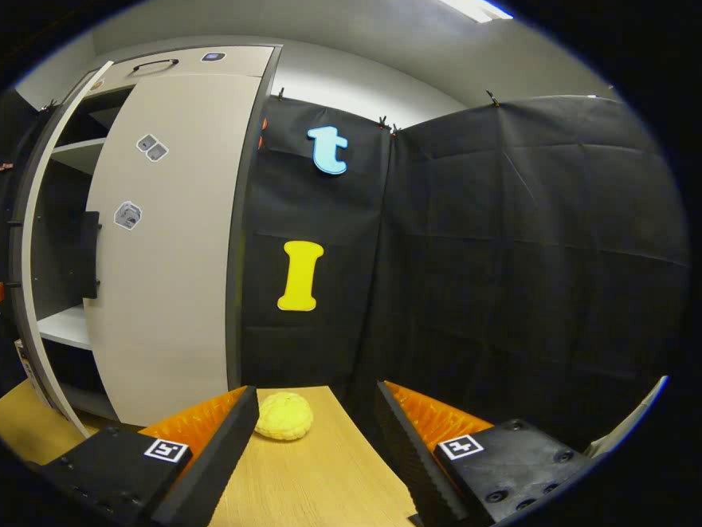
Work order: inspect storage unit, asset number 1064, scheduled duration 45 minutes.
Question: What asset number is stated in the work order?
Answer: The asset number stated in the work order is 1064.

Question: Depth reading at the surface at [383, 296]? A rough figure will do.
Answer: Approximately 1149 mm

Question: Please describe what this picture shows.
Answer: The picture shows a gripper with black and orange jaws facing a rounded, textured yellow object on a light wooden surface, with a tall cabinet to the left and a black curtain bearing a blue letter "t" and a yellow letter "I" behind.

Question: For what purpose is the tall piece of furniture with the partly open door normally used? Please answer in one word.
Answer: Storage

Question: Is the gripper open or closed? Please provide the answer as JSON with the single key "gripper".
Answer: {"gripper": "open"}

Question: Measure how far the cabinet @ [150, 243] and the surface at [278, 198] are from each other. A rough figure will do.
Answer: Approximately 716 mm

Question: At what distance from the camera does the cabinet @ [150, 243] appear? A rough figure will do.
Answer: Approximately 271 mm

